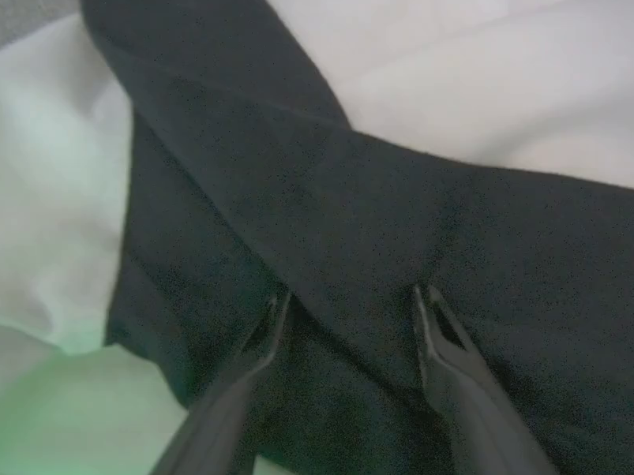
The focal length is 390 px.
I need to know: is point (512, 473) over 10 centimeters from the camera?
nope

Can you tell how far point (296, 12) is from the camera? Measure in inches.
It's about 5.3 inches away.

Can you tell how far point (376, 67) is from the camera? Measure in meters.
The camera is 0.123 meters from point (376, 67).

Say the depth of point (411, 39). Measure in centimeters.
Point (411, 39) sits about 12.8 centimeters away.

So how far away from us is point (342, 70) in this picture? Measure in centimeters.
Point (342, 70) sits about 12.5 centimeters away.

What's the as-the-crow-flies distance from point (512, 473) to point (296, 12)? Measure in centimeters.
About 14.3 centimeters.

